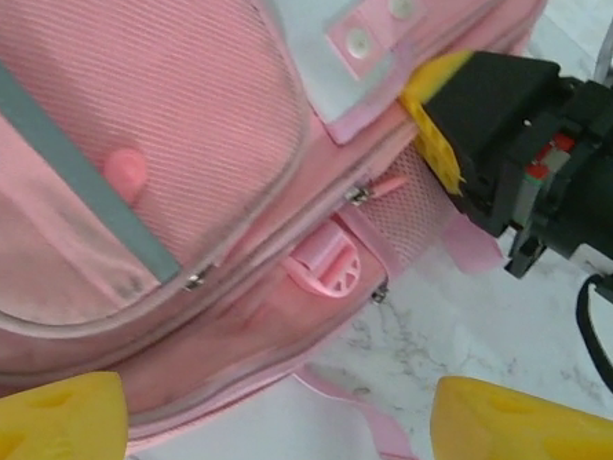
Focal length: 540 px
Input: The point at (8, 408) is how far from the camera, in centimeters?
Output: 7.4 cm
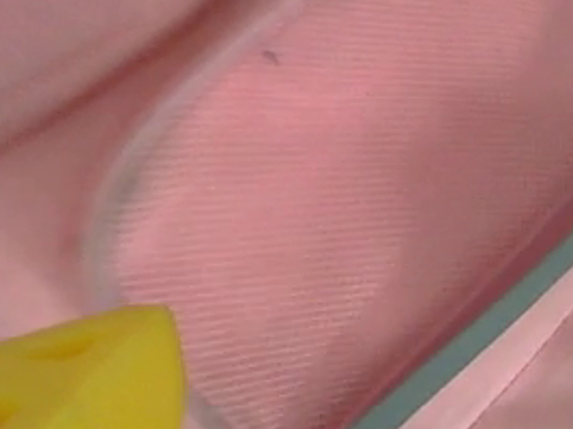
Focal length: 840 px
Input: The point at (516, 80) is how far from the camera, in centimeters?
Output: 23.5 cm
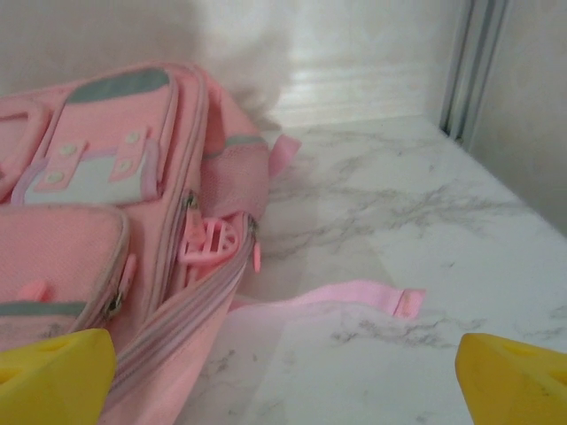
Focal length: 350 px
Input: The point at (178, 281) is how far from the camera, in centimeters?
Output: 21.6 cm
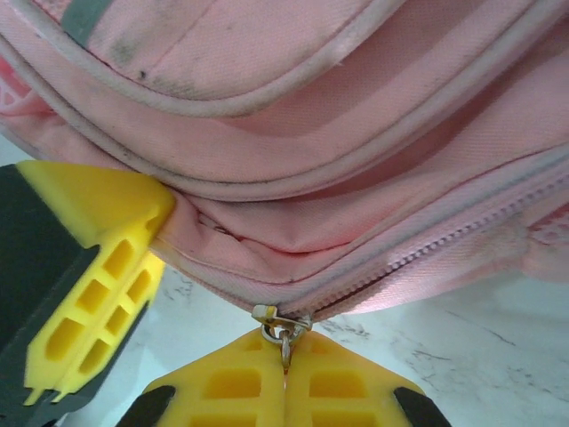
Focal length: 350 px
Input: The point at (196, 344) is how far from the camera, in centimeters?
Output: 17.3 cm
